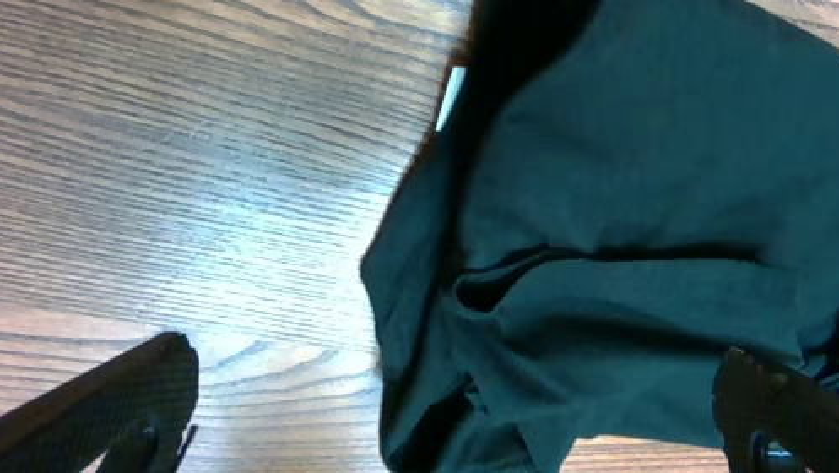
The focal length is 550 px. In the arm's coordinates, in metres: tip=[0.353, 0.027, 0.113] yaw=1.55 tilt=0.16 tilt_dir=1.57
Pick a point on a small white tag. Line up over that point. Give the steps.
Small white tag: at (454, 78)
Going straight down, the gripper lands at: (404, 119)
Offset right in the picture ~ 0.019 m
Offset up in the picture ~ 0.015 m
Picture right, in the arm's axes = (cos(yaw), sin(yaw)) = (cos(1.55), sin(1.55)) = (0.021, 1.000)
Picture up, in the arm's axes = (-sin(yaw), cos(yaw)) = (-1.000, 0.021)
Move = offset right * picture right + offset up * picture up = 0.019 * (0.021, 1.000) + 0.015 * (-1.000, 0.021) = (-0.015, 0.019) m
Target = tip + move = (0.353, 0.027) + (-0.015, 0.019) = (0.338, 0.046) m
Length of the move = sqrt((-0.015)**2 + 0.019**2) = 0.024 m
Lined up already (within 0.02 m)? 0.024 >= 0.02, so no
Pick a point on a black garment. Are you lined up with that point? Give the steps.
Black garment: at (684, 195)
Going straight down, the gripper lands at: (404, 119)
Offset right in the picture ~ 0.120 m
Offset up in the picture ~ -0.041 m
Picture right, in the arm's axes = (cos(yaw), sin(yaw)) = (cos(1.55), sin(1.55)) = (0.021, 1.000)
Picture up, in the arm's axes = (-sin(yaw), cos(yaw)) = (-1.000, 0.021)
Move = offset right * picture right + offset up * picture up = 0.120 * (0.021, 1.000) + (-0.041) * (-1.000, 0.021) = (0.044, 0.119) m
Target = tip + move = (0.353, 0.027) + (0.044, 0.119) = (0.397, 0.146) m
Length of the move = sqrt(0.044**2 + 0.119**2) = 0.127 m
Lined up (within 0.02 m)? 0.127 >= 0.02, so no
